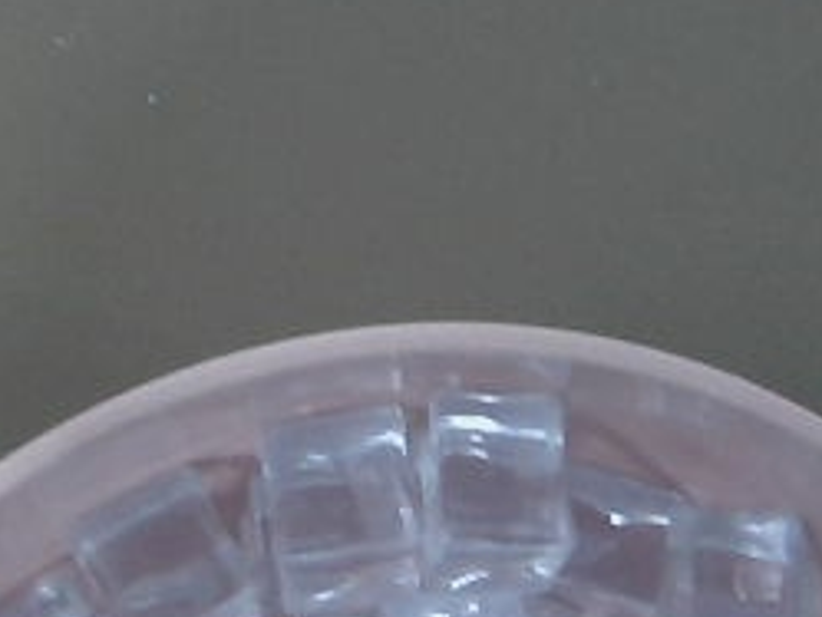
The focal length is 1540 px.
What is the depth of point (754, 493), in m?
0.218
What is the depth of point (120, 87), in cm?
28.5
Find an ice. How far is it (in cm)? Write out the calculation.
Pixel: (496, 443)
Edges: (424, 489), (562, 489)
Apparent span = 562 - 424 = 138 px
Real span ≈ 2.0 cm
Depth = focal length · real span / apparent span = 1540 · 2.0 / 138 = 22.3 cm
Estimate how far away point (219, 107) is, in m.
0.287
